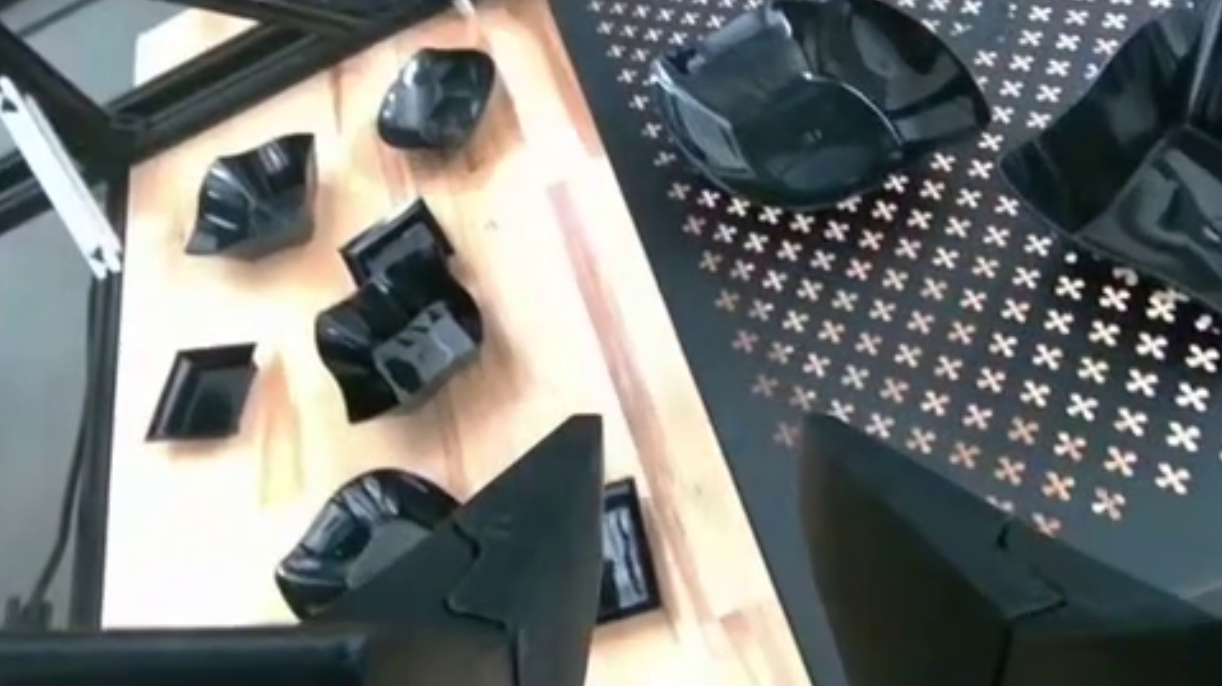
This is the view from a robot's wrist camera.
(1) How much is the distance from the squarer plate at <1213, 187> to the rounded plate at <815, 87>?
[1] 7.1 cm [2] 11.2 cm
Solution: 2
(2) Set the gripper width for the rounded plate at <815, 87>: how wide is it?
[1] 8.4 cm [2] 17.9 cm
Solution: 1
